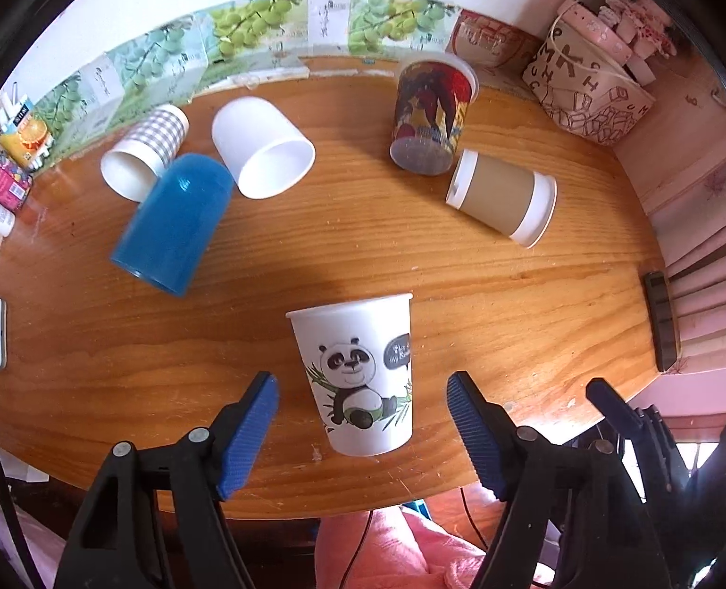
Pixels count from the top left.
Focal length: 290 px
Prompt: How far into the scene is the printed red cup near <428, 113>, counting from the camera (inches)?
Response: 7.9 in

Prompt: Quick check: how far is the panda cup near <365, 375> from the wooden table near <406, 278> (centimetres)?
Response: 11.6 cm

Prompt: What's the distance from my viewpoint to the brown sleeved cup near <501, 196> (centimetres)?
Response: 20.0 cm

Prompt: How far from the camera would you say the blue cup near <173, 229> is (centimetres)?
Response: 16.3 cm

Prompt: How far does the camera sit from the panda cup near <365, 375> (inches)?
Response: 4.9 in

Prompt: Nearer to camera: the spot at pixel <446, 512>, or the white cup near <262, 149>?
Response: The white cup near <262, 149>

